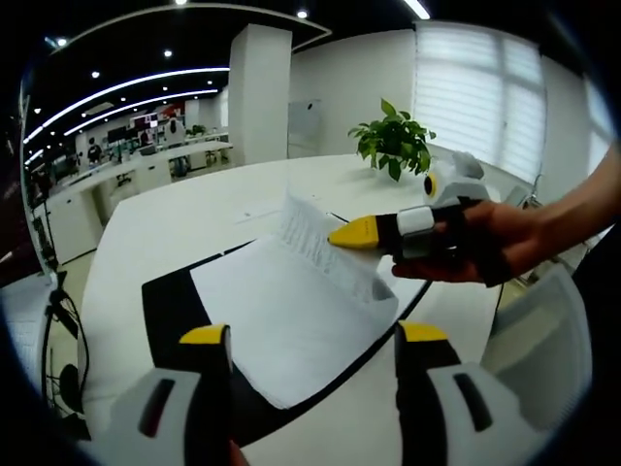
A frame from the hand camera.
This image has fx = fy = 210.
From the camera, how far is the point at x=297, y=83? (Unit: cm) 304 centimetres.
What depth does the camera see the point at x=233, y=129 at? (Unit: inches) 102 inches.
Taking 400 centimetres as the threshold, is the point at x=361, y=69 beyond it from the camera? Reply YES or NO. NO.
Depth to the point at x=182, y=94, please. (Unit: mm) 4524 millimetres.
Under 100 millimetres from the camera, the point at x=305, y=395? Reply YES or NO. NO.
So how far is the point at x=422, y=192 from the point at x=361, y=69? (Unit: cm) 255 centimetres.
